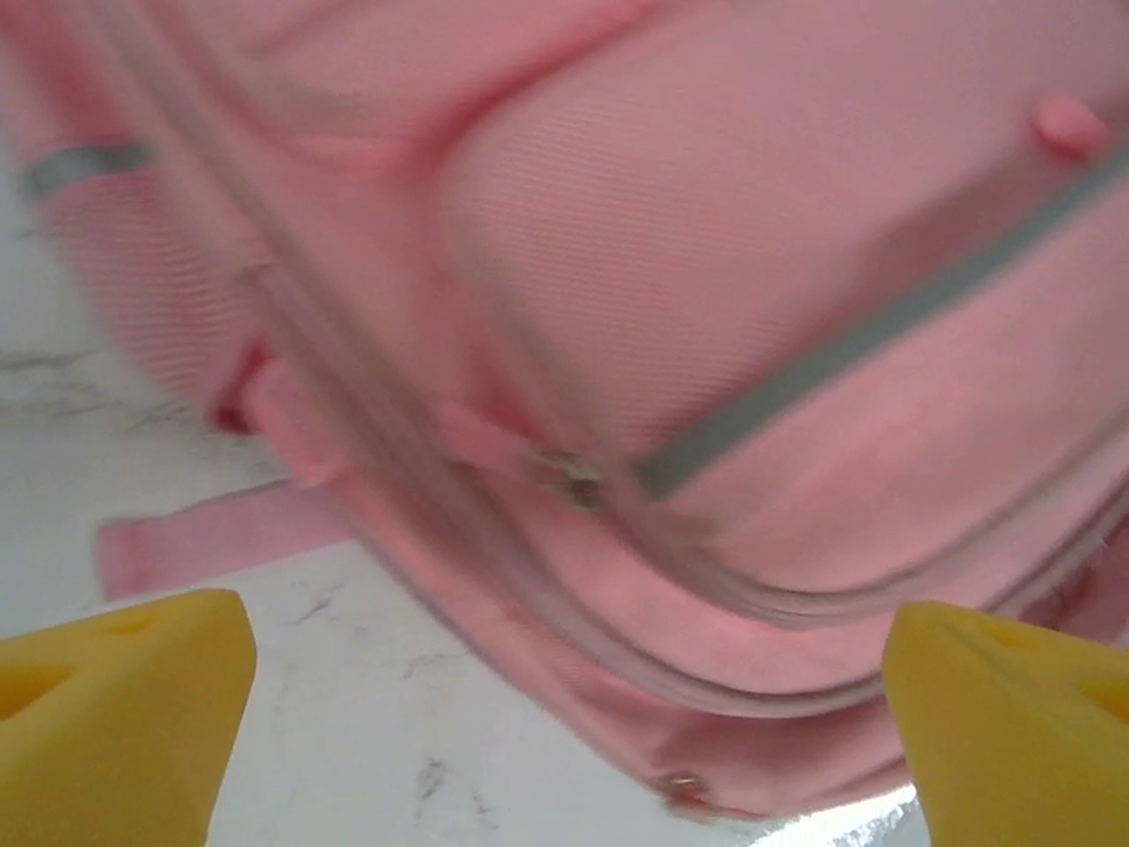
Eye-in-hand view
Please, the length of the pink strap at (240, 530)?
8.1cm
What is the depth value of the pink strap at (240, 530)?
24.5cm
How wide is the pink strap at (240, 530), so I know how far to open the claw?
2.6cm
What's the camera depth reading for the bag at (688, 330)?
15.4cm
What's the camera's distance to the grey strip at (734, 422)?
14.7cm
